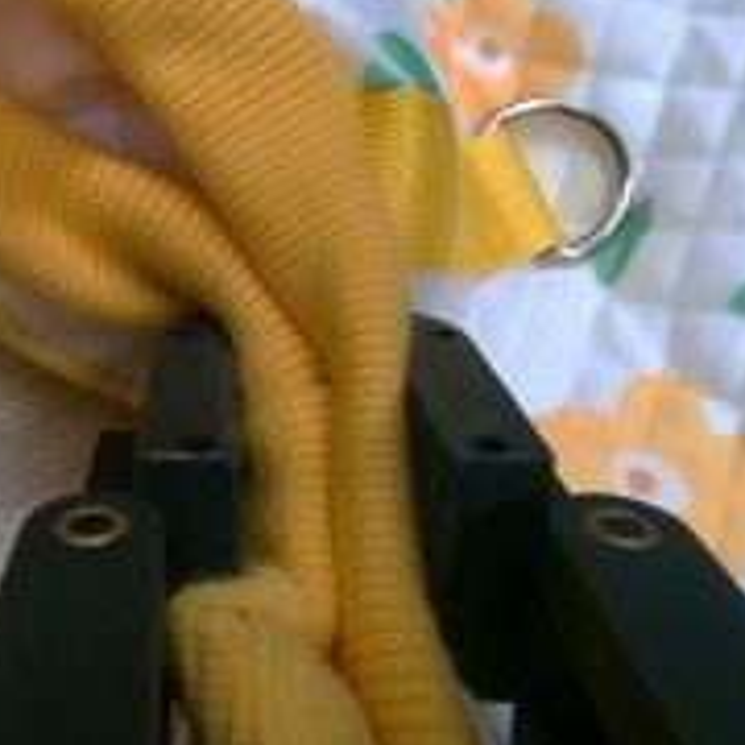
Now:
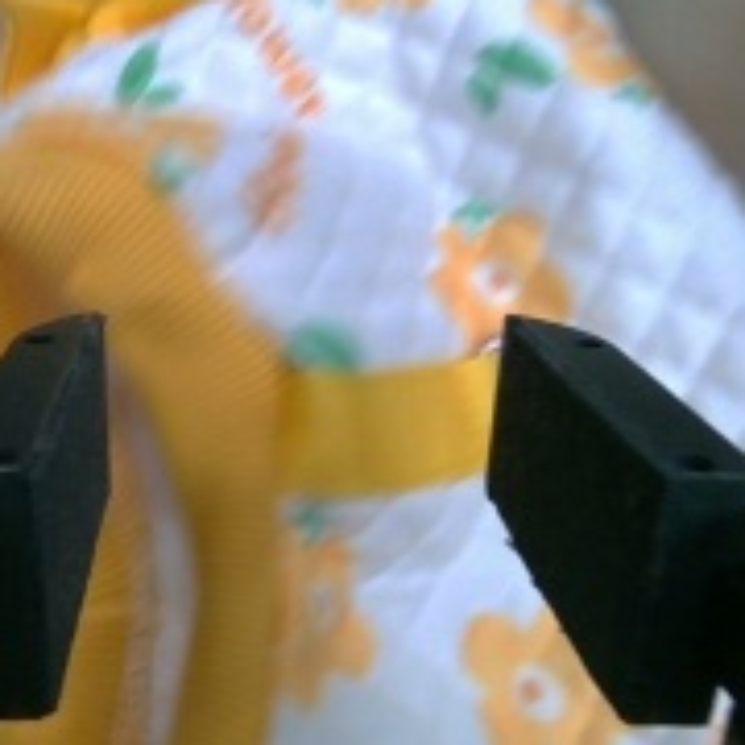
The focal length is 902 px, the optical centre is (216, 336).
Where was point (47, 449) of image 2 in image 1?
on the gripper
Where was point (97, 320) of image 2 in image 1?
moved
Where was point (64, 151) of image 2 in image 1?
out of view
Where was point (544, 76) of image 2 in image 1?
out of view
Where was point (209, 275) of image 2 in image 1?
moved
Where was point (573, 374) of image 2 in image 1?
on the gripper
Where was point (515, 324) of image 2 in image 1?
on the gripper
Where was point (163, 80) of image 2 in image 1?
out of view
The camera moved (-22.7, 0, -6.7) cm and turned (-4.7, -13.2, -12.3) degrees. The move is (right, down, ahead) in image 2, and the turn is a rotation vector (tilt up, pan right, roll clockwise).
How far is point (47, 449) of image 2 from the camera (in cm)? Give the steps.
Match in image 1: it moves with the camera, so can't triangulate
Depth by eye ≈ 7.6 cm
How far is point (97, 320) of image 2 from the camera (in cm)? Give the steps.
Match in image 1: it moved, so can't triangulate
Depth by eye ≈ 12.1 cm
